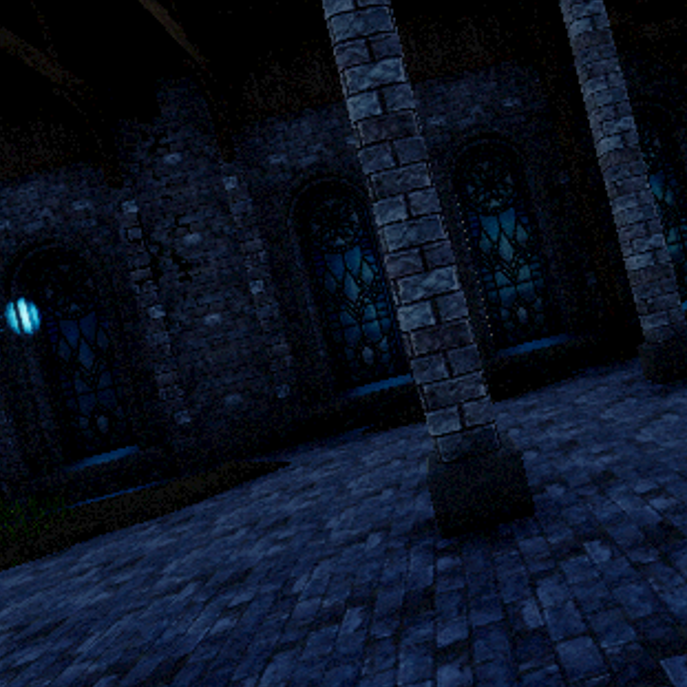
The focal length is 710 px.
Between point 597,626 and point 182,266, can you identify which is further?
point 182,266

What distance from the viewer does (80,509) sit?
37.0 ft

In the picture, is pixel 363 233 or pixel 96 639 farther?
pixel 363 233

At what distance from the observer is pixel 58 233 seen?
13.8m

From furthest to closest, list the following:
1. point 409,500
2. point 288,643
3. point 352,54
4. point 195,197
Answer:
1. point 195,197
2. point 409,500
3. point 352,54
4. point 288,643

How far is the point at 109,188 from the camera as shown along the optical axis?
13.5 meters

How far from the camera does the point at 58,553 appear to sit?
936 centimetres

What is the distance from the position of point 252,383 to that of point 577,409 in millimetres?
6500

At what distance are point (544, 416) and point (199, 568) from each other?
4.59 m

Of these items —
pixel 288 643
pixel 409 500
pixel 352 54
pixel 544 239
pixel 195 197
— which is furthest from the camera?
pixel 195 197

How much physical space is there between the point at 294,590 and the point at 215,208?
9405mm

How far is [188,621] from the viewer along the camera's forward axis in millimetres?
5242

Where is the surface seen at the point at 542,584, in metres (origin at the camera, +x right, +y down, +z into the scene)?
(1.12, 1.34, 3.90)

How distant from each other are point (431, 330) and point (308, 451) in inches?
279

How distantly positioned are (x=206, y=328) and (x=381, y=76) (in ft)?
28.9

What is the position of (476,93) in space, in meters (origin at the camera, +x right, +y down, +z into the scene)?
(2.47, -4.65, 12.64)

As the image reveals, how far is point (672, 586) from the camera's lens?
11.0 ft

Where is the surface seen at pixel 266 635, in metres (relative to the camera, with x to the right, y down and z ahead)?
(-0.42, 1.74, 4.52)

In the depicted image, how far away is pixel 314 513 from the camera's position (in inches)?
290

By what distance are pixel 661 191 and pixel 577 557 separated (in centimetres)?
1061

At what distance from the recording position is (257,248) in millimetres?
13224

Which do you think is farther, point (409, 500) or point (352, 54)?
point (409, 500)

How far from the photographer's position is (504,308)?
13.1 m
